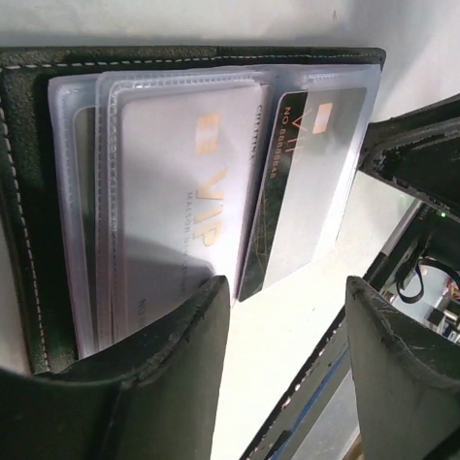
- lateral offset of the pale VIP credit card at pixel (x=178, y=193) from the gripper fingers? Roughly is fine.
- Left 0.03 m.
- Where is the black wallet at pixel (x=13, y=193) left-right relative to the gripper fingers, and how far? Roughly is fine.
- Left 0.06 m.
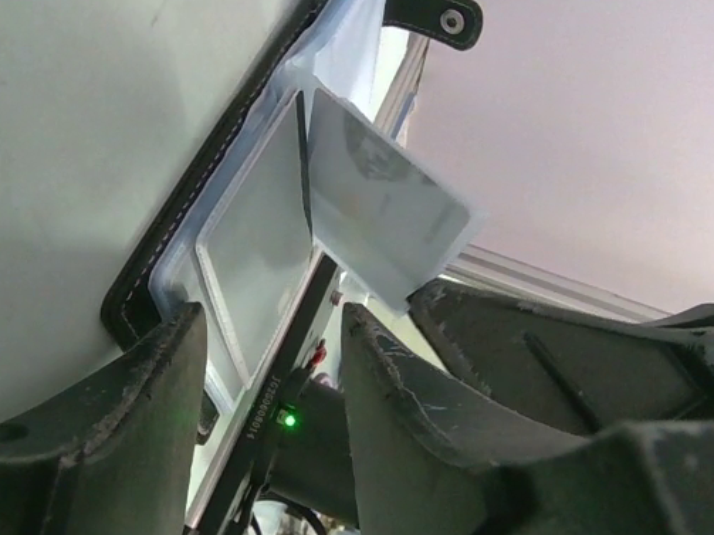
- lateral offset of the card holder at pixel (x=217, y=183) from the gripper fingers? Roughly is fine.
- Left 0.01 m.
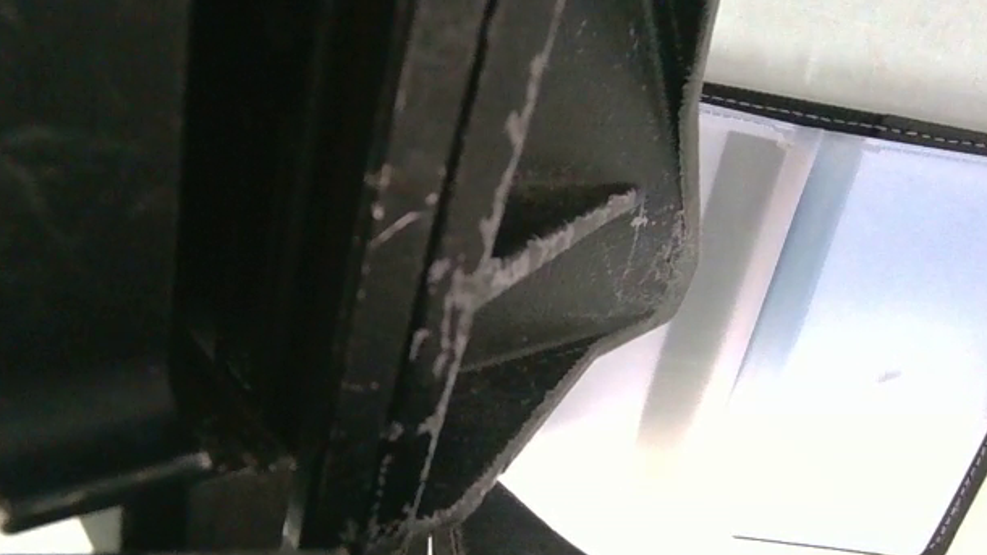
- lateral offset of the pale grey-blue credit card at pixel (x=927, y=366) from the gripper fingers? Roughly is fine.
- Right 0.12 m.
